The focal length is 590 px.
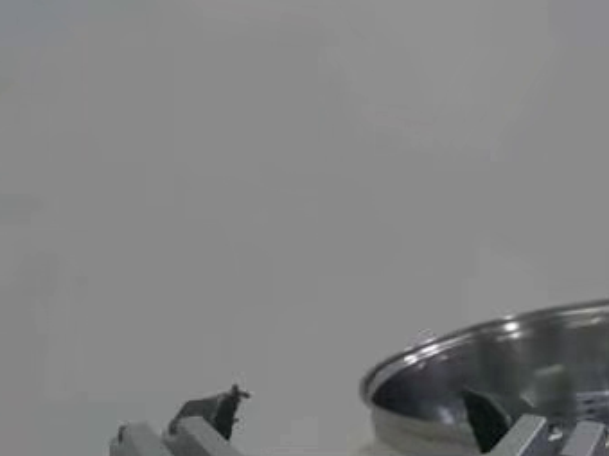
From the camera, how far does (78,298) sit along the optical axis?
593mm

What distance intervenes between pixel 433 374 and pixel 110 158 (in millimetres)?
387

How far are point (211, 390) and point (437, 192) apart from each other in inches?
13.12

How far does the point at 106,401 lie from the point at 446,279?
39.1 cm

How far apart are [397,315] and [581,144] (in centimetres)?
31.7

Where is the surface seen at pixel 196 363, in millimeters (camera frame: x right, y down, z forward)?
(-112, 142, 613)

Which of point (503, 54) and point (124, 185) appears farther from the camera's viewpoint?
point (503, 54)

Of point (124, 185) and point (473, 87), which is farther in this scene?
point (473, 87)

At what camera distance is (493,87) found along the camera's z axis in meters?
0.705

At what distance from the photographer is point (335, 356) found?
0.643 metres

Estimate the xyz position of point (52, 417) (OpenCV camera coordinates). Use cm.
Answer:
(-25.1, 18.9, 58.3)

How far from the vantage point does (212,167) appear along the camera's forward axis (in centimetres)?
62.6

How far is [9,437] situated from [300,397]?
11.55 inches

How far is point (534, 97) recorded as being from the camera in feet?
2.355

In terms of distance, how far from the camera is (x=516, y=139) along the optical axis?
0.708 metres

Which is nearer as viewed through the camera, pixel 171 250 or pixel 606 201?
pixel 171 250

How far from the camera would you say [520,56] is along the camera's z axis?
71.7 cm

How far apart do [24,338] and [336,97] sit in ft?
1.336

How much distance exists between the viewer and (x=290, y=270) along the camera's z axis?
63.7 cm

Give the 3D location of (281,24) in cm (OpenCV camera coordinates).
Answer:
(-2.4, -21.6, 65.1)

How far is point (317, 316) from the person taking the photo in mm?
641
